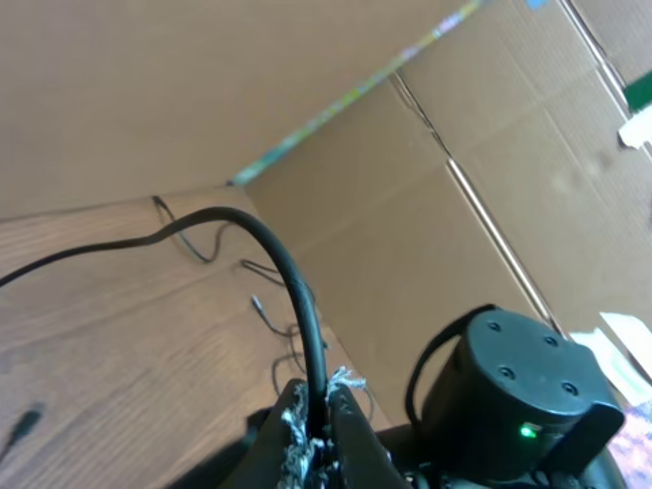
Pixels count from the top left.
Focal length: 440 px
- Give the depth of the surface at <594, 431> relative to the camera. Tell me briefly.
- The z-distance from the camera to the surface at <594, 431> is 18.4 centimeters.
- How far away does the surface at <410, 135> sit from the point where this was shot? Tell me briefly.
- The surface at <410, 135> appears at a camera distance of 92.7 centimeters.
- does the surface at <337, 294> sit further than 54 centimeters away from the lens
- yes
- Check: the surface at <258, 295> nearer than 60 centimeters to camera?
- no
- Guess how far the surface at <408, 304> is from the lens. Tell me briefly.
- The camera sees the surface at <408, 304> at a depth of 99.2 centimeters.
